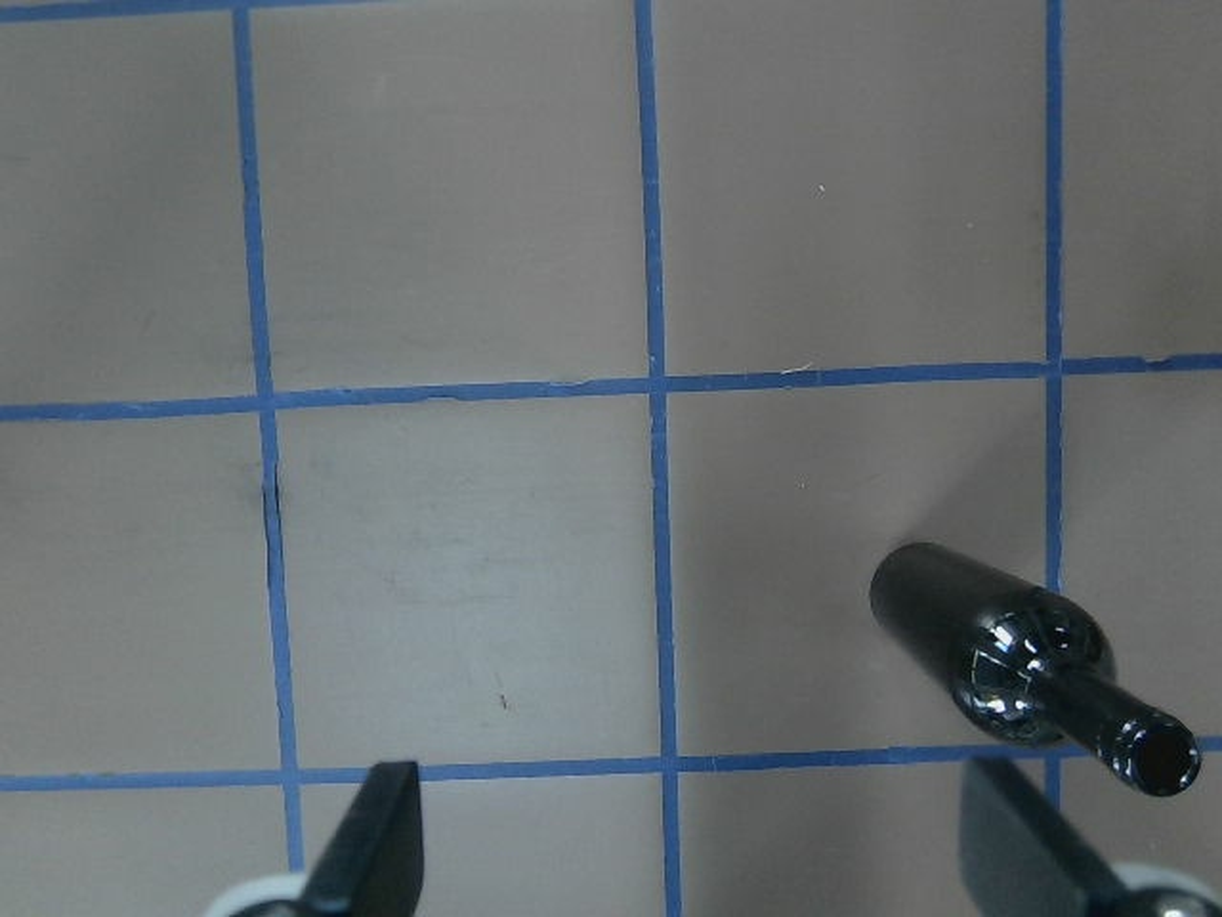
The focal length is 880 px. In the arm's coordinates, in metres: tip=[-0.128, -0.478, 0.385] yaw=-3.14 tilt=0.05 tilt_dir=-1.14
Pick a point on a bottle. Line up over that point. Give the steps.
Bottle: at (1020, 658)
Going straight down, the gripper lands at: (649, 515)
Gap right in the image ≈ 0.155 m
Gap up in the image ≈ -0.040 m
Image right, in the arm's axes = (cos(yaw), sin(yaw)) = (cos(-3.14), sin(-3.14)) = (-1.000, -0.002)
Image up, in the arm's axes = (-sin(yaw), cos(yaw)) = (0.002, -1.000)
Move = gap right * image right + gap up * image up = 0.155 * (-1.000, -0.002) + (-0.040) * (0.002, -1.000) = (-0.155, 0.040) m
New position = tip + move = (-0.128, -0.478) + (-0.155, 0.040) = (-0.283, -0.438) m
Distance to move = sqrt((-0.155)^2 + 0.040^2) = 0.160 m
Already lined up (within 0.02 m)? 0.160 >= 0.02, so no
